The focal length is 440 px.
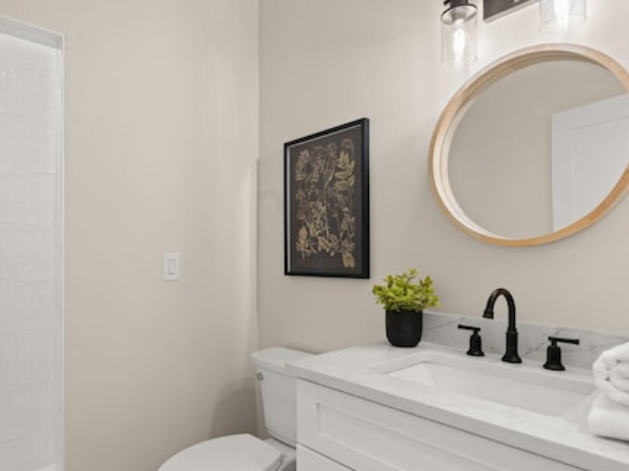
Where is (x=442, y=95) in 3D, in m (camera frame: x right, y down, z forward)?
(0.41, -0.45, 1.50)

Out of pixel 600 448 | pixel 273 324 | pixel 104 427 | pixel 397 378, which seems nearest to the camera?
pixel 600 448

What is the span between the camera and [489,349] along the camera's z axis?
1.32m

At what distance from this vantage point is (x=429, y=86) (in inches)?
60.5

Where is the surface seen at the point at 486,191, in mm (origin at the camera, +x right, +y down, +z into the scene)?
(521, -130, 1404)

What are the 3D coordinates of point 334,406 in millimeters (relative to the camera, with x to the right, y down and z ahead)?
(50, 430, 1091)

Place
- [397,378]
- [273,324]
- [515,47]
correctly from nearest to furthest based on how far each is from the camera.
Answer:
[397,378] < [515,47] < [273,324]

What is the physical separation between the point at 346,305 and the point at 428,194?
1.81 ft

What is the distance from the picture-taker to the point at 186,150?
1956 millimetres

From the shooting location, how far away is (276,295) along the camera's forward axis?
2100 mm

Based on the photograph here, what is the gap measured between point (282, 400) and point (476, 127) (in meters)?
1.19

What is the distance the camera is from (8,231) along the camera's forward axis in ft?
7.13

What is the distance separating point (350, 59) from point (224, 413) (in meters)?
1.67

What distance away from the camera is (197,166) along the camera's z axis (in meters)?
2.00

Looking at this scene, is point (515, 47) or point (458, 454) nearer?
point (458, 454)

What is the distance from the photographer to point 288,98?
2083 millimetres

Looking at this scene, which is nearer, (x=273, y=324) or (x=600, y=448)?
(x=600, y=448)

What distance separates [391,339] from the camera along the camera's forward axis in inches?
56.4

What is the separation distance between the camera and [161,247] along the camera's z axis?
6.08 feet

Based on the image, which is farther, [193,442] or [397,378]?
[193,442]

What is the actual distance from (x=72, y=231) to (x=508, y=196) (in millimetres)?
1506

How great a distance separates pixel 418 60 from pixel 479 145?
15.1 inches

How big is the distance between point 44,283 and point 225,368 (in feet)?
3.70
